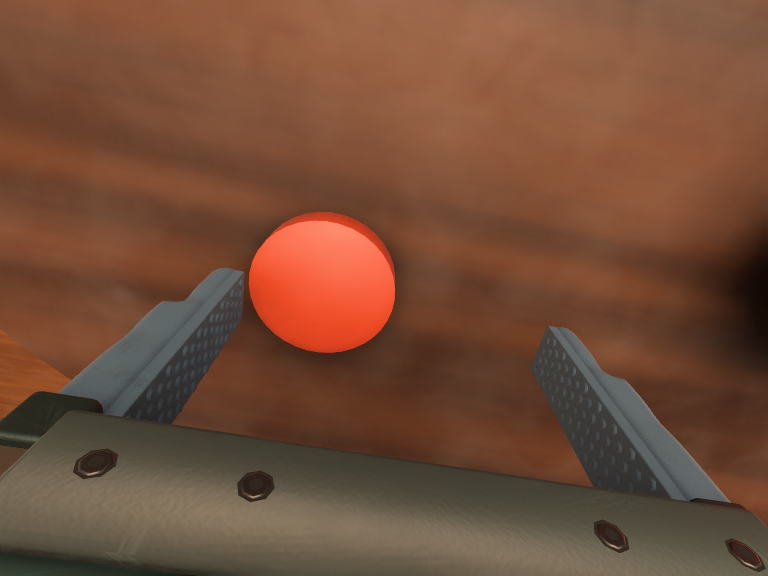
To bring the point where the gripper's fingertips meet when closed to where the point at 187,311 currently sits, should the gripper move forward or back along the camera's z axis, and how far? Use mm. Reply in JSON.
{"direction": "back", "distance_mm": 40}

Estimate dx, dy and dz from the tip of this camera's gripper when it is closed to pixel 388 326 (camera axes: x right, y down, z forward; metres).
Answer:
(-0.002, 0.006, 0.043)

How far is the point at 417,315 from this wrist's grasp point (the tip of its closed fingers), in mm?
42

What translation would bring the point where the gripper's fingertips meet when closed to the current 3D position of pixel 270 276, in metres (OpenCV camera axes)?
(-0.049, -0.017, 0.009)

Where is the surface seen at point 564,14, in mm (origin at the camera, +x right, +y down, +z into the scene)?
(62, -94, 141)

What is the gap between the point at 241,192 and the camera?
0.556 feet

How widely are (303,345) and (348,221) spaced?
0.187 feet

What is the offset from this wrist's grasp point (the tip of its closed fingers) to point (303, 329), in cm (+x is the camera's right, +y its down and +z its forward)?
(-3.8, 0.5, 1.9)

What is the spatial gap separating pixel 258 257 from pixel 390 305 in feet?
0.18

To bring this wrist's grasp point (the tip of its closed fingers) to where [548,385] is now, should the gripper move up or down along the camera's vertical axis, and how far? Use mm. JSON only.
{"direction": "down", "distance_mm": 21}

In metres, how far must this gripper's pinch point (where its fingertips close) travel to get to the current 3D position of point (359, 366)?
0.06

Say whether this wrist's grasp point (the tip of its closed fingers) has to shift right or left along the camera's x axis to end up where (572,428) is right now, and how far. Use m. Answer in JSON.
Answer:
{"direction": "right", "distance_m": 0.053}

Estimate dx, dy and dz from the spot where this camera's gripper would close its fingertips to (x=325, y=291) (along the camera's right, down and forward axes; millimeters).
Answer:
(-27, -11, 12)

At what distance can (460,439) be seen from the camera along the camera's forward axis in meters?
0.23

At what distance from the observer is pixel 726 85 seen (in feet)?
0.49

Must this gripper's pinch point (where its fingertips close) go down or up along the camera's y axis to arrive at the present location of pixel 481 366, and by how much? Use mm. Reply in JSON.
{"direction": "down", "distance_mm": 27}

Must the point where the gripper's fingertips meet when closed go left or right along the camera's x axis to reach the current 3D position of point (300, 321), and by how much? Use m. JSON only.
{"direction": "left", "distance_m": 0.039}

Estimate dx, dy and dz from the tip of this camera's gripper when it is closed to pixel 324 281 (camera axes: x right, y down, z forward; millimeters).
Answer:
(-27, -15, 10)

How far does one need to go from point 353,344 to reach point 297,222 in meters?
0.06

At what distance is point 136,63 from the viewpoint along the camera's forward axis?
15.0 centimetres
